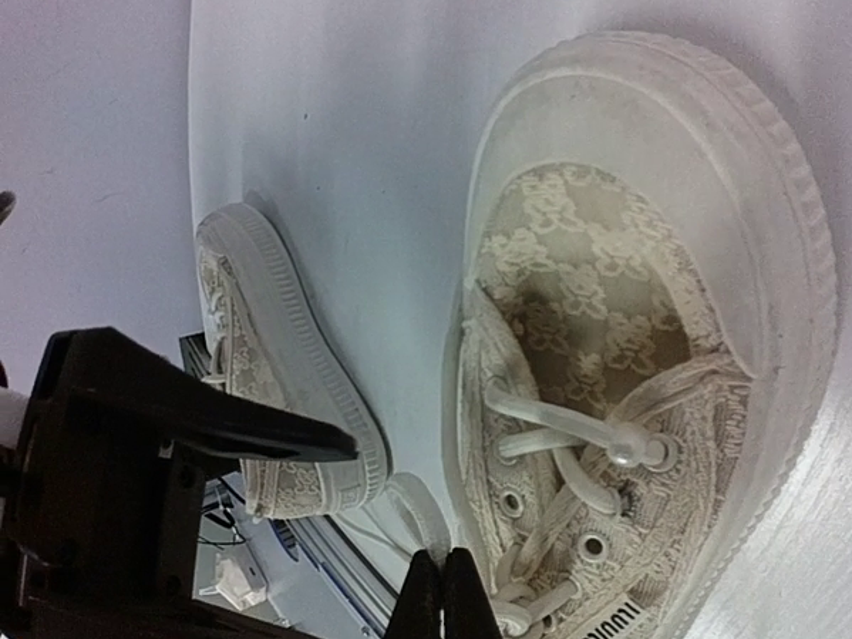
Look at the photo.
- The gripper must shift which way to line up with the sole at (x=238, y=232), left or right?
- Left
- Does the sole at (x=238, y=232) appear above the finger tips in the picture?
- Yes
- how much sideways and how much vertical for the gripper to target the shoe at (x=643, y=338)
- 0.045 m to the right; 0.034 m up
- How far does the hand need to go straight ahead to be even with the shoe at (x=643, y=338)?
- About 0.036 m
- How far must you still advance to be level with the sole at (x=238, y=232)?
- About 0.263 m
